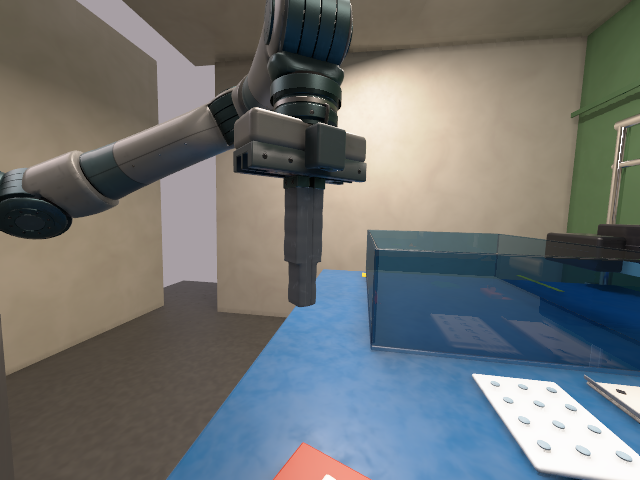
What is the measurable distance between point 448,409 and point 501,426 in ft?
0.257

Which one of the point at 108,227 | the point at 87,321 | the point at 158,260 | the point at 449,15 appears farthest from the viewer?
the point at 158,260

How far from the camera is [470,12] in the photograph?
1981 mm

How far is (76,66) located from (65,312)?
191.8cm

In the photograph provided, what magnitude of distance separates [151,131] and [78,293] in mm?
2413

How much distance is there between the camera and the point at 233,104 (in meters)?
0.501

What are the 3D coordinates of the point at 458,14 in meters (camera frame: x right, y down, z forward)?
(1.042, -1.697, 2.003)

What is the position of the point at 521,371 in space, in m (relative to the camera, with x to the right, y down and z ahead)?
(0.452, 0.295, 0.597)

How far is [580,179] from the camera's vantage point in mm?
2219

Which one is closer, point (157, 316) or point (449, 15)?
point (449, 15)

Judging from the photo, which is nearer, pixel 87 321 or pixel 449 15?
pixel 449 15

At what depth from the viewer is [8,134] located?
1.697 meters

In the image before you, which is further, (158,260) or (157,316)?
(158,260)

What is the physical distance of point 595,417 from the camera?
46.1cm

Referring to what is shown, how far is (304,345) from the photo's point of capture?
2.269 ft

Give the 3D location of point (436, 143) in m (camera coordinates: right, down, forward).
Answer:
(1.073, -0.889, 2.453)

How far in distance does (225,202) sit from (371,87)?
1.840 m

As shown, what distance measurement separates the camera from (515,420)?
437 millimetres

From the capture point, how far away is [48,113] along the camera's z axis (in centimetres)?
190.6

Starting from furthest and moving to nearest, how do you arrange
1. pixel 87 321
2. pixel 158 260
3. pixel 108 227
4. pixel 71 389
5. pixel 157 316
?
pixel 158 260 → pixel 157 316 → pixel 108 227 → pixel 87 321 → pixel 71 389

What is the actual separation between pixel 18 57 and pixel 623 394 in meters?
3.188

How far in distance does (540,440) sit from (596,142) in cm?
270.6

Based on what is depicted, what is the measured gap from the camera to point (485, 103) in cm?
236.2
